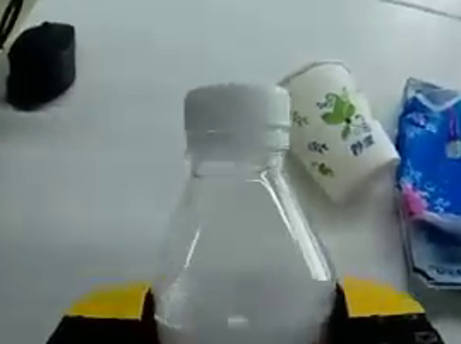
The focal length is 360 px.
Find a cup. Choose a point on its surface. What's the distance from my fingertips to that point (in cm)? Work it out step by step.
Where the fingertips would meet: pixel (238, 266), depth ≈ 12.4 cm
Cup: pixel (340, 139), depth ≈ 21.1 cm
Ahead = object depth - fingertip depth = 21.1 - 12.4 = 8.7 cm
Right of the fingertips ≈ 5.9 cm
Down from the fingertips ≈ -4.3 cm
Total distance = √(ahead² + right² + down²) = √(8.7² + 5.9² + (-4.3)²) = 11.4 cm
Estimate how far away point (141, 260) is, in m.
0.192
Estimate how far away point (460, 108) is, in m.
0.265
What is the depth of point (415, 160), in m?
0.254
